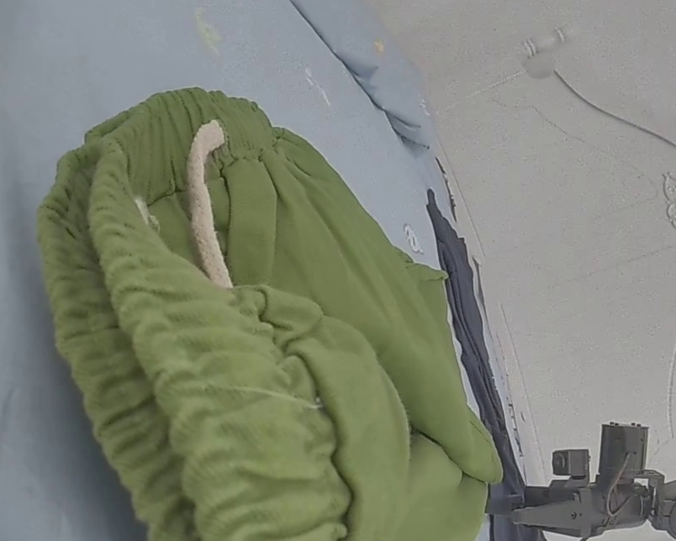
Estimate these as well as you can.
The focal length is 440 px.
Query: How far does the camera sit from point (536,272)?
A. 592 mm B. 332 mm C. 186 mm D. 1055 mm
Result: D
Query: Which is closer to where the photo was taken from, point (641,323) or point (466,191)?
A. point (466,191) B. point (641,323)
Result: B
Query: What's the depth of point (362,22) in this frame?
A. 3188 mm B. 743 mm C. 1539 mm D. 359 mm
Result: B
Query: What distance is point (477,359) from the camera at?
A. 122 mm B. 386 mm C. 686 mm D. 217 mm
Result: C
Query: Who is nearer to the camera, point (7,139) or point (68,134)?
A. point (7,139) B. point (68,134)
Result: A
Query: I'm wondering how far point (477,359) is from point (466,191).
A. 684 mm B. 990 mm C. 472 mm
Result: A
